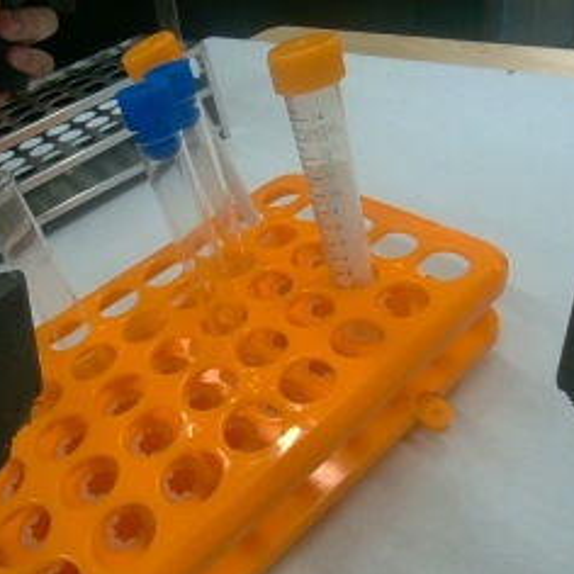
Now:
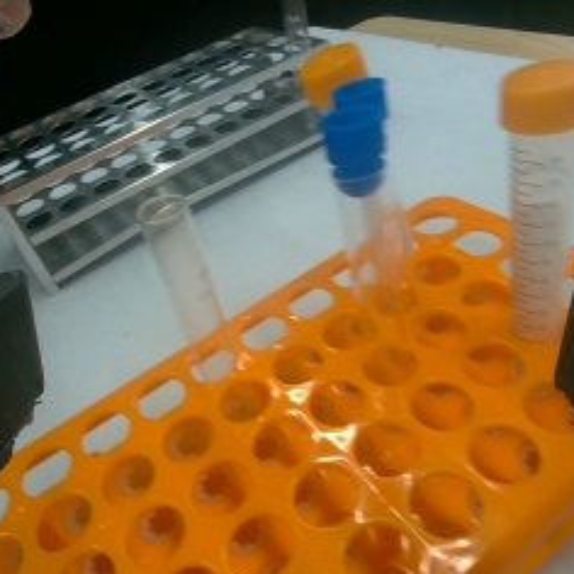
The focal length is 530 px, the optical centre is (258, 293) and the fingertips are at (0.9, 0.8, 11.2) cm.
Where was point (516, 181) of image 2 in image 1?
[297, 139]
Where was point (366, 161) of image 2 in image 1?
[161, 125]
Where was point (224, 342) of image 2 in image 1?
[81, 317]
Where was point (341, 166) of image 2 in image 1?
[140, 131]
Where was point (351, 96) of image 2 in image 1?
[159, 73]
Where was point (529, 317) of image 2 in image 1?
[336, 264]
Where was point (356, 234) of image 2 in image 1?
[163, 195]
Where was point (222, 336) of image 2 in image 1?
[79, 312]
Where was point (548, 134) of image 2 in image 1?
[306, 93]
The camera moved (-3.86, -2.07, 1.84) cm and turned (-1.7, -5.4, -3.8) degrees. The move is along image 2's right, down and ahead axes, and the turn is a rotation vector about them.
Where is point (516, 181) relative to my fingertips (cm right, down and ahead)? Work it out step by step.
Match in image 1: (297, 139)
Lens distortion: small
Corrected for the turn = (297, 139) rotated by (1.7, 5.4, 3.8) degrees = (359, 124)
Parallax in x = 359 - 516 = -157 px
Pixels from centre = 359 - 258 = 101 px
Depth = (focal length * move right - pixels from centre * move ahead) / parallax = (530 * (-3.86) - 101 * 1.84) / (-157) = (-2045.8 - 185.84) / (-157) = -2231.64 / (-157) = 14.2 cm
Right of the camera = (x - centre x) * depth / focal length = (516 - 258) * 14.2 / 530 = 6.9 cm
Down from the camera = (y - centre y) * depth / focal length = (181 - 293) * 14.2 / 530 = -3.0 cm
From the fingertips = (right, down, depth) - fingertips = (6.9, -3.0, 14.2) - (0.9, 0.8, 11.2) = (6.0, -3.8, 3.0) cm
Between the fingers? no
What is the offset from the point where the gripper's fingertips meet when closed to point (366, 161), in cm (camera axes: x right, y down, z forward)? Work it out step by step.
Match in image 1: (161, 125)
Lens distortion: small
Corrected for the turn = (161, 125) rotated by (1.7, 5.4, 3.8) degrees = (223, 105)
Parallax in x = 223 - 366 = -143 px
Pixels from centre = 223 - 258 = -35 px
Depth = (focal length * move right - pixels from centre * move ahead) / parallax = (530 * (-3.86) - (-35) * 1.84) / (-143) = (-2045.8 - (-64.4)) / (-143) = -1981.4 / (-143) = 13.9 cm
Right of the camera = (x - centre x) * depth / focal length = (366 - 258) * 13.9 / 530 = 2.8 cm
Down from the camera = (y - centre y) * depth / focal length = (161 - 293) * 13.9 / 530 = -3.5 cm
From the fingertips = (right, down, depth) - fingertips = (2.8, -3.5, 13.9) - (0.9, 0.8, 11.2) = (1.9, -4.3, 2.7) cm
Between the fingers? no
